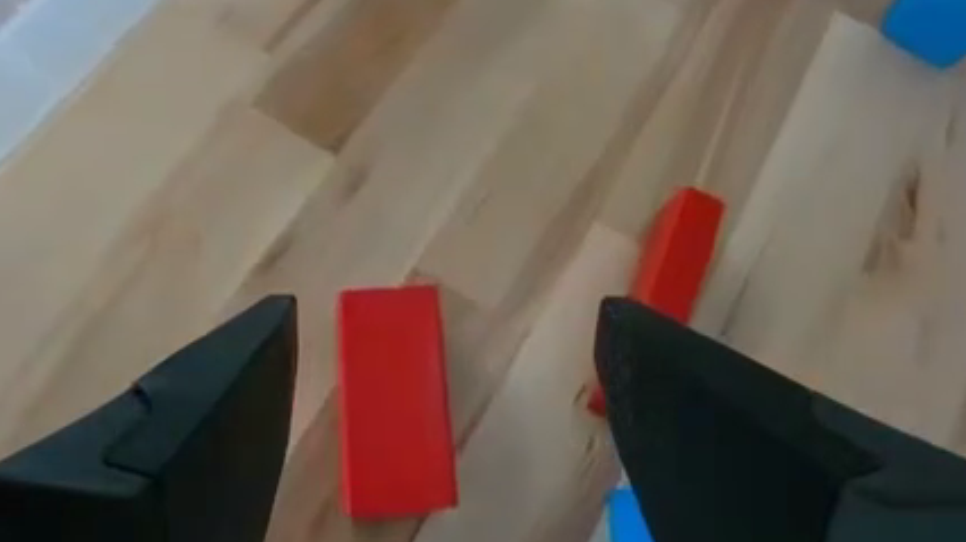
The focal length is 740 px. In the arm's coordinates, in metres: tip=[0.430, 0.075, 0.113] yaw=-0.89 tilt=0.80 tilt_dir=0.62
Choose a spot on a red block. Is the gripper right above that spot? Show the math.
Red block: pixel (400, 479)
Where the gripper would land: (409, 434)
Offset right in the picture ~ -0.002 m
Offset up in the picture ~ -0.012 m
Picture right, in the arm's axes = (cos(yaw), sin(yaw)) = (cos(-0.89), sin(-0.89)) = (0.629, -0.777)
Picture up, in the arm's axes = (-sin(yaw), cos(yaw)) = (0.777, 0.629)
Move = offset right * picture right + offset up * picture up = -0.002 * (0.629, -0.777) + (-0.012) * (0.777, 0.629) = (-0.011, -0.006) m
Goal = tip + move = (0.430, 0.075) + (-0.011, -0.006) = (0.419, 0.069) m
Length of the move = sqrt((-0.011)**2 + (-0.006)**2) = 0.013 m
Lined up (within 0.02 m)? 0.013 < 0.02, so yes
